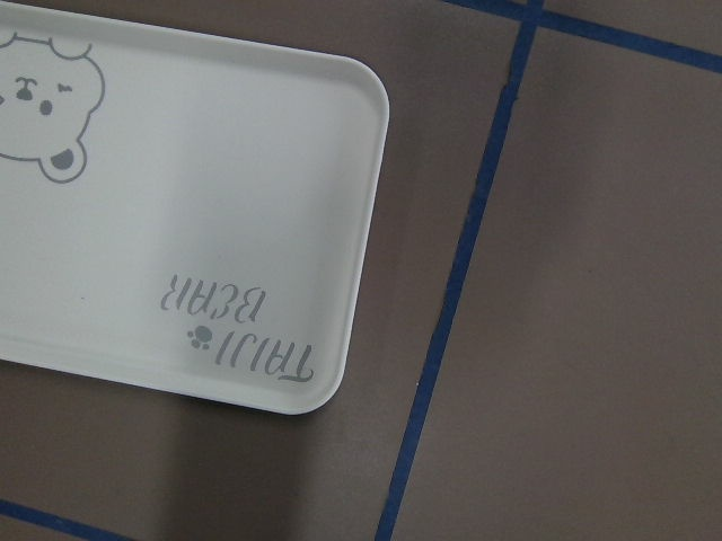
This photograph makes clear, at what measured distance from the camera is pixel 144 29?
32.6cm

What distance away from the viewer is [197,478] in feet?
1.116

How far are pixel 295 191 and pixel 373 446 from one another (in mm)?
171

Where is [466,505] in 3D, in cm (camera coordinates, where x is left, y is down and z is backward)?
(-6.7, 15.2, -33.5)

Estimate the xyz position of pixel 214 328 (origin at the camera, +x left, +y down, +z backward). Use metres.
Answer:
(0.095, 0.039, -0.336)

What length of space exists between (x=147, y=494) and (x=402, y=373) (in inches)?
7.30

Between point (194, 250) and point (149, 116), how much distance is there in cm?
9.0

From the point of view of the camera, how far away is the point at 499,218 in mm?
326

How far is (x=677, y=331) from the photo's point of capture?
32.6cm

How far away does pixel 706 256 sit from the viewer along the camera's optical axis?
323 mm

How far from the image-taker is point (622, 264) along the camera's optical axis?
1.066 ft

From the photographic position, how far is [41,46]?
0.331 metres

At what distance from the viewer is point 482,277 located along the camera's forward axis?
1.077 ft

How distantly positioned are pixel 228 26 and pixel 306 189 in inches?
4.47

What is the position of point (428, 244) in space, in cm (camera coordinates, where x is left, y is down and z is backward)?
(-4.1, -1.6, -32.8)

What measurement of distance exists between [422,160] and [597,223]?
0.116m

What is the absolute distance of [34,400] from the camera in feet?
1.121

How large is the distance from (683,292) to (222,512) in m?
0.325
